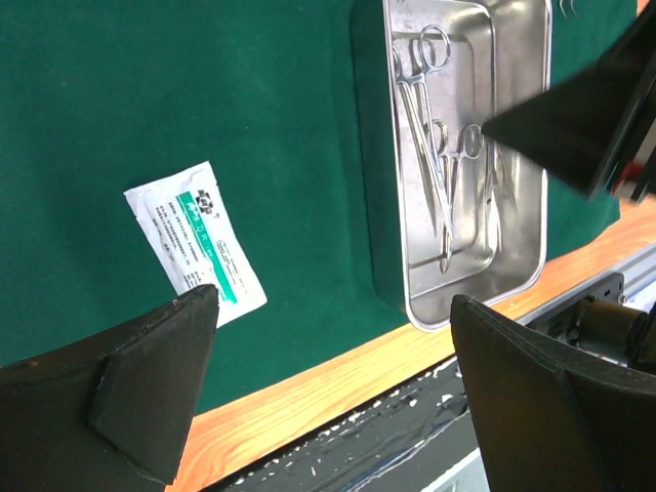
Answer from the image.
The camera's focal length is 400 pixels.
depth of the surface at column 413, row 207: 0.312m
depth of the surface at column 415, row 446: 0.364m
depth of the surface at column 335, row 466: 0.319m
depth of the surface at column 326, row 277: 0.279m
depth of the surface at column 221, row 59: 0.219m
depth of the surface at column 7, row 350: 0.190m
